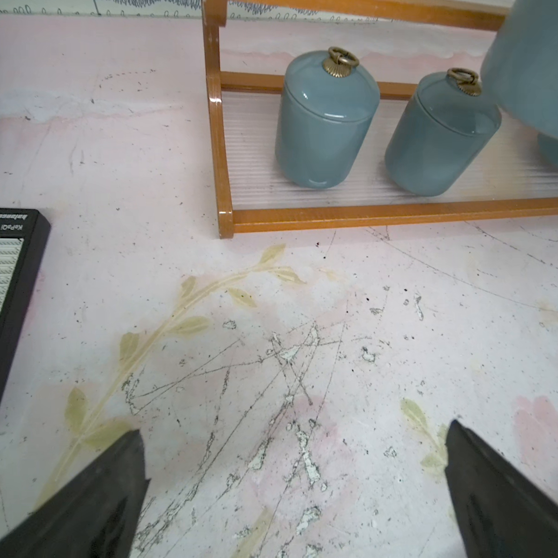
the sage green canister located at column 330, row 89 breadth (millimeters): 69
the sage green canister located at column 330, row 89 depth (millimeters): 223
